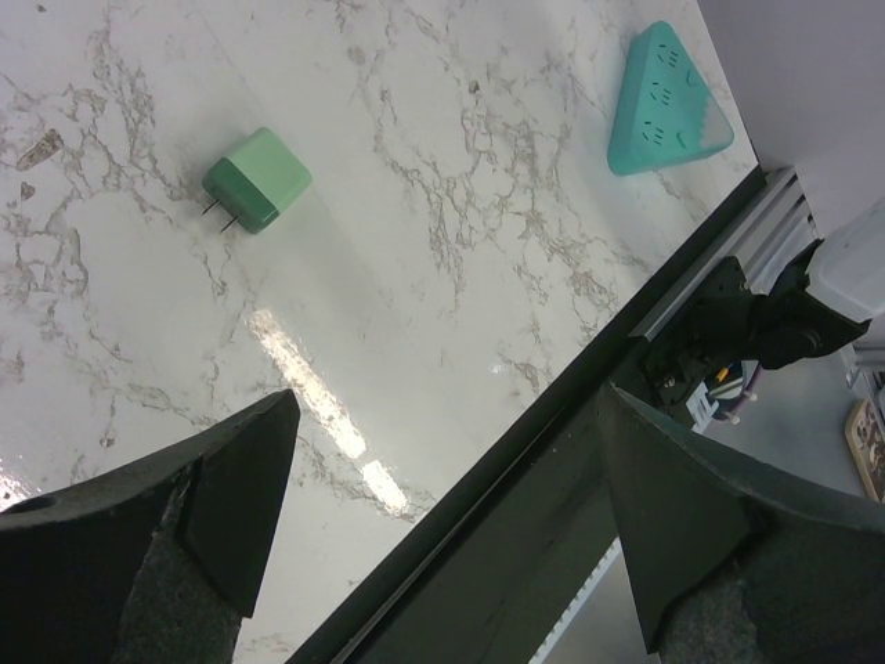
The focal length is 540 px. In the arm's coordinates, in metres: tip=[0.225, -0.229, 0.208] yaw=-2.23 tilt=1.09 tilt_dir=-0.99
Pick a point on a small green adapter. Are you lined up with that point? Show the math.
Small green adapter: pixel (259, 179)
Going straight down, the gripper lands at: (269, 399)
Offset right in the image ≈ -0.018 m
Offset up in the image ≈ 0.119 m
Image right, in the arm's axes = (cos(yaw), sin(yaw)) = (cos(-2.23), sin(-2.23)) = (-0.612, -0.790)
Image up, in the arm's axes = (-sin(yaw), cos(yaw)) = (0.790, -0.612)
Move = offset right × image right + offset up × image up = -0.018 × (-0.612, -0.790) + 0.119 × (0.790, -0.612) = (0.105, -0.059) m
Target = tip + move = (0.225, -0.229) + (0.105, -0.059) = (0.330, -0.288) m
Distance to move = √(0.105² + (-0.059)²) = 0.120 m
Lined up (within 0.02 m)? 0.120 ≥ 0.02, so no
